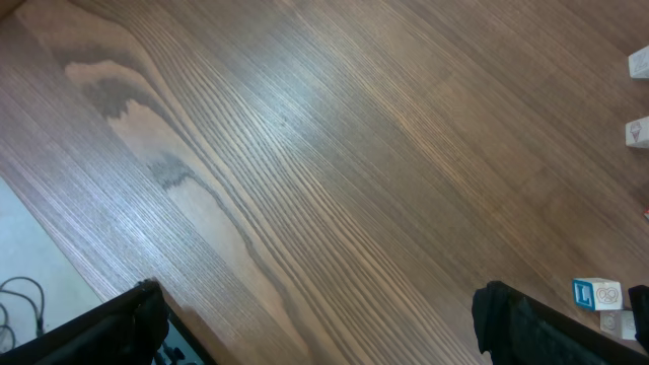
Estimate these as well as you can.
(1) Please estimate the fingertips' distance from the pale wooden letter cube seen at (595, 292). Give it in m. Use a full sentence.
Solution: The pale wooden letter cube seen at (595, 292) sits 0.409 m from the gripper's fingertips.
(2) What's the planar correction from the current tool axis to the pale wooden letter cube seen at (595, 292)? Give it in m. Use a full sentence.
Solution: The sideways and vertical offset from the gripper's axis to the pale wooden letter cube seen at (595, 292) is 0.299 m to the right and 0.194 m down.
